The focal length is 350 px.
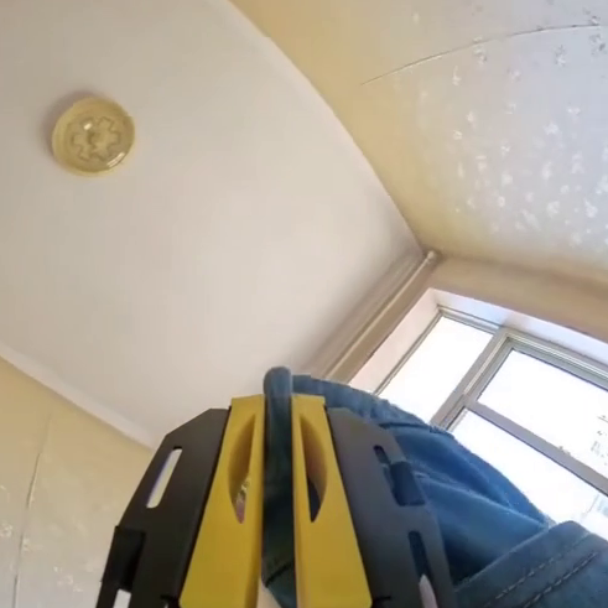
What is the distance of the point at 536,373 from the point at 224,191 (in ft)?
5.650

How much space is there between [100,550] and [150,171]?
1.509m

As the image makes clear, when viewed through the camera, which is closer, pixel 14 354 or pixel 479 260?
pixel 14 354

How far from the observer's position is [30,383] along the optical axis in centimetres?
122.8

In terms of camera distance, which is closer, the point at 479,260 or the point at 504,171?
the point at 504,171

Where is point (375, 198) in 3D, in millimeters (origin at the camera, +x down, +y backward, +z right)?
(-631, -2062, 422)

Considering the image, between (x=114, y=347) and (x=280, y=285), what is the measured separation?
3.007ft

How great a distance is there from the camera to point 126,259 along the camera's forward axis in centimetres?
148.9

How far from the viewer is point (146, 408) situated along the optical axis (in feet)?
5.418

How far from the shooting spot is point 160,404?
1.686 m

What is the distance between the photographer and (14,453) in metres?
0.802

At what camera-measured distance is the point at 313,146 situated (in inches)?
70.61

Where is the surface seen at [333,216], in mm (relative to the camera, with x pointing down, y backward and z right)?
(-492, -1962, 167)

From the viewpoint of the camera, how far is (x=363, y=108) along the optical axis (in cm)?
165.2

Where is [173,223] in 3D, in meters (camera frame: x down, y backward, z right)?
(-0.396, -1.565, -0.585)

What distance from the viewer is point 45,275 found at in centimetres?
130.7

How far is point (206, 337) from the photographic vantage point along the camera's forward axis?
1.758 m

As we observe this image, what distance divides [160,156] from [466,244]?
162.2cm

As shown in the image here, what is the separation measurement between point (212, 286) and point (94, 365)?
704mm

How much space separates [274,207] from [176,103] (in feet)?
2.254
